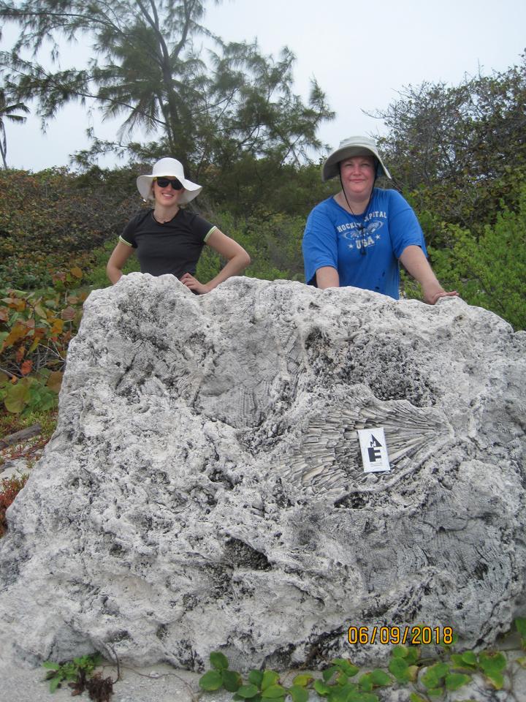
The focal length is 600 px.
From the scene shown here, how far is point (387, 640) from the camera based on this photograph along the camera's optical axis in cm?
232

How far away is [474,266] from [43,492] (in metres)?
3.60

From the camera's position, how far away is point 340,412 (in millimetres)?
2473

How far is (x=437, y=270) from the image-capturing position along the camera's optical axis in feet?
18.3

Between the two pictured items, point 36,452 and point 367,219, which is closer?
point 367,219

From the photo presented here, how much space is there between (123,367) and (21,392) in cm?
331

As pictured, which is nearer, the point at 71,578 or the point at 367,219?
the point at 71,578

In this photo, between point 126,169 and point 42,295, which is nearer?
point 42,295

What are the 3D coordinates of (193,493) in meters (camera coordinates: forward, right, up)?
(2.47, -0.28, -0.58)

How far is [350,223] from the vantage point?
3.15m

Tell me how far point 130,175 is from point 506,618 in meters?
10.6

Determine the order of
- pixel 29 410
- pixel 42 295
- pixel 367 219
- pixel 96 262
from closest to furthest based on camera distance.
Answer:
pixel 367 219 → pixel 29 410 → pixel 42 295 → pixel 96 262

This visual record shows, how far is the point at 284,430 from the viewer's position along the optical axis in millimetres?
2496

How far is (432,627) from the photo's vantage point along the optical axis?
2.33 meters

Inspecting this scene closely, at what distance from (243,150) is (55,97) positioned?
12.4ft

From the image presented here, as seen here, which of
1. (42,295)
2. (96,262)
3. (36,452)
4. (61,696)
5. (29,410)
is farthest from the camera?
(96,262)

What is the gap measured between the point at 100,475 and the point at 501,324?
72.9 inches

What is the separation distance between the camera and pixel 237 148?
1091 centimetres

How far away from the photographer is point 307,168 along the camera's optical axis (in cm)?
1123

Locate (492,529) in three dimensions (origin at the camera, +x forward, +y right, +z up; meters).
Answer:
(2.31, 0.88, -0.68)

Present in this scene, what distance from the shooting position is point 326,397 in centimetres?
249

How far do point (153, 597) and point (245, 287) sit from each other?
4.58 feet

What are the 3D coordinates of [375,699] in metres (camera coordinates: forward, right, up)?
(2.10, 0.39, -1.21)
